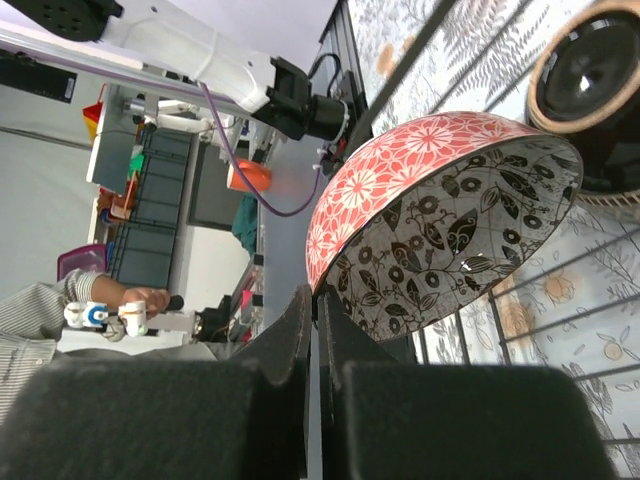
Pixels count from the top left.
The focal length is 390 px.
How far off is pixel (303, 99) from whoever took this picture?

0.544 metres

how far is pixel (35, 112) from pixel (543, 285) in real life

3.188 metres

Estimate the distance between the camera and pixel (109, 160).

0.977 metres

0.2 metres — is pixel (331, 244) closer than that to the camera?

yes

Which one is more distant from the lens: pixel (181, 16) or pixel (108, 345)?

pixel (108, 345)

Tell me the distance from the viewpoint to pixel (35, 112).

2.554 metres

quick q: pixel (543, 285) under 0.1 metres from the cam?

no

